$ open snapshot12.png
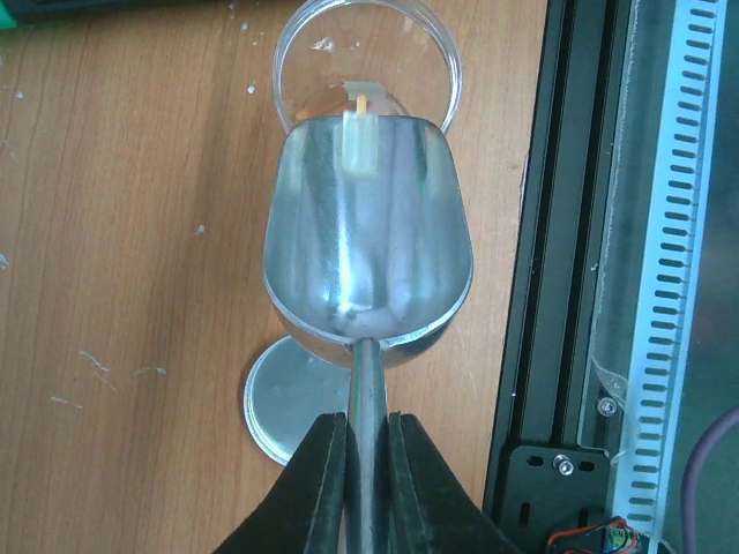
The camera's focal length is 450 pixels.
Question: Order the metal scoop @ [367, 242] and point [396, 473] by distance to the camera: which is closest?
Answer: Point [396, 473].

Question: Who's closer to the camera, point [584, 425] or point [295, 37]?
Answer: Point [295, 37].

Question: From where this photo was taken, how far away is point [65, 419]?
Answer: 27.4cm.

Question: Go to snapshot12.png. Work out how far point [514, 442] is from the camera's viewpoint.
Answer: 29.6cm.

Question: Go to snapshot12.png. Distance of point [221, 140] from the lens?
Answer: 28.5cm.

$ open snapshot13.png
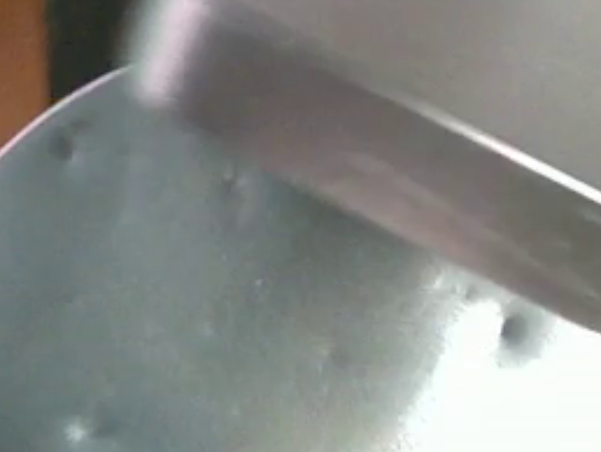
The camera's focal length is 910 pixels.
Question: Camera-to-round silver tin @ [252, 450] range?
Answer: 8.7cm.

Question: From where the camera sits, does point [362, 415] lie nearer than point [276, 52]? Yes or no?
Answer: No.

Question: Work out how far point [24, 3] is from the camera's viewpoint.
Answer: 19.8cm.

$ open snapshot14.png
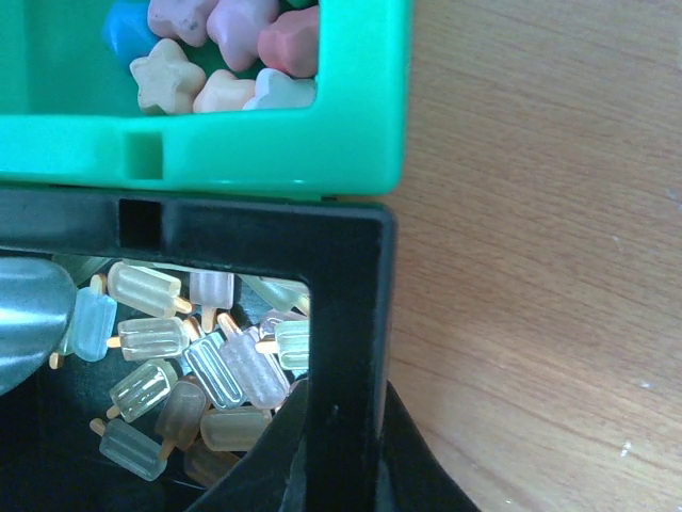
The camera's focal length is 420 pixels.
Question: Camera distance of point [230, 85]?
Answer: 12.1cm.

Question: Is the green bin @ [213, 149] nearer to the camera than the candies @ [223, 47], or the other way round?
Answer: The green bin.

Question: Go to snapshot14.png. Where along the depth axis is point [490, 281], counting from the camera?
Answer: 12.2cm.

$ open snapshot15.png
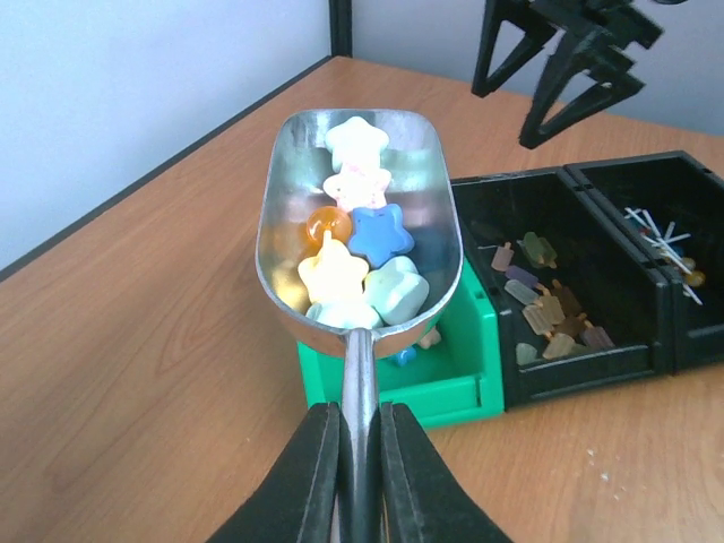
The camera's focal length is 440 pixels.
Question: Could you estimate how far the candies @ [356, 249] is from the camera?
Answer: 14.4cm.

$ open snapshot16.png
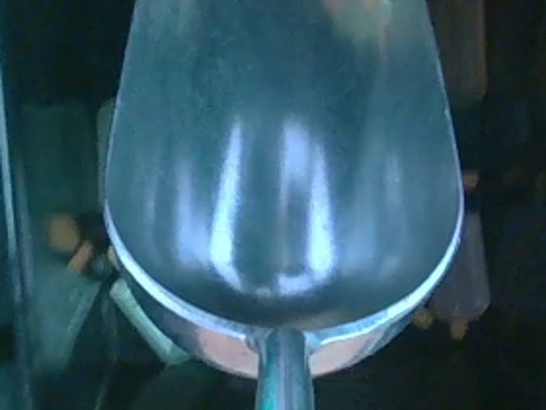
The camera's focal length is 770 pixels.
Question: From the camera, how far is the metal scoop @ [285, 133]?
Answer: 12.6cm.

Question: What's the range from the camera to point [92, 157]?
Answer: 17.7cm.

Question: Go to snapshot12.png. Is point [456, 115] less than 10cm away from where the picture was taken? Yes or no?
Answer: No.

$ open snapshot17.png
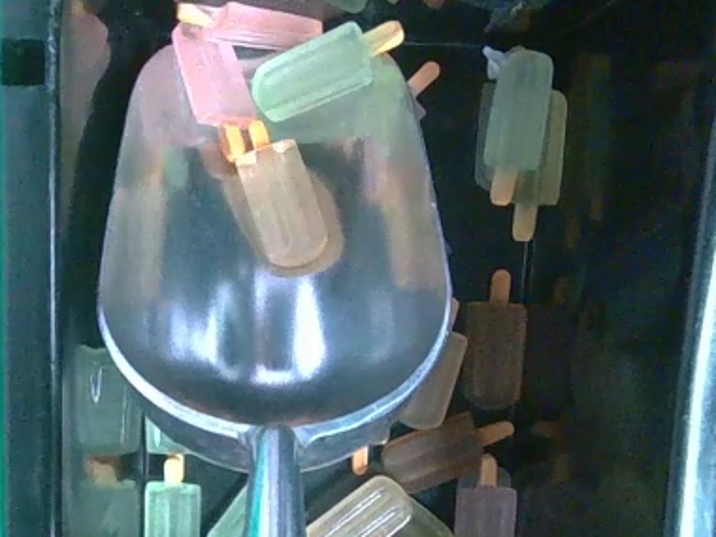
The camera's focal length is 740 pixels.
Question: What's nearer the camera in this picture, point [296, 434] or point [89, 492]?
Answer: Point [296, 434].

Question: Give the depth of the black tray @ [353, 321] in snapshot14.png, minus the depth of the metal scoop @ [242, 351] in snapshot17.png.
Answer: -5.1cm.

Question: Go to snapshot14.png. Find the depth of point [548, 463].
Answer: 12.3cm.

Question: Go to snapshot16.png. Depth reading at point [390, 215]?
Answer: 12.1cm.

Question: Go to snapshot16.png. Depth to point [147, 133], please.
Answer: 12.7cm.

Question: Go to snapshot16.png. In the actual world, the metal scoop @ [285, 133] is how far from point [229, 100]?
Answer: 1.2cm.

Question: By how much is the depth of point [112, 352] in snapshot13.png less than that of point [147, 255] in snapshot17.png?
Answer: 3.2cm.

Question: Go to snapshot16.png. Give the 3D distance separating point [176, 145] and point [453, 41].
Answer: 8.9cm.

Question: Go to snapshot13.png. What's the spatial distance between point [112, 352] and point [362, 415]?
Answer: 2.4cm.

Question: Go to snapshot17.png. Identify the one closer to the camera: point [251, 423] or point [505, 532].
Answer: Point [251, 423].

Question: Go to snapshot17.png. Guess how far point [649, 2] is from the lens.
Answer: 14.3cm.

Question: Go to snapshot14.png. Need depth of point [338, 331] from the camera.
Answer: 6.3cm.

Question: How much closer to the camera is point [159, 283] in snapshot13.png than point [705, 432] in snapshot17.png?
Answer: 3.5cm.

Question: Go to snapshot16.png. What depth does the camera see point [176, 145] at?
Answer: 12.6cm.

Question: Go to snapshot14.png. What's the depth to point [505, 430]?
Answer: 12.6cm.

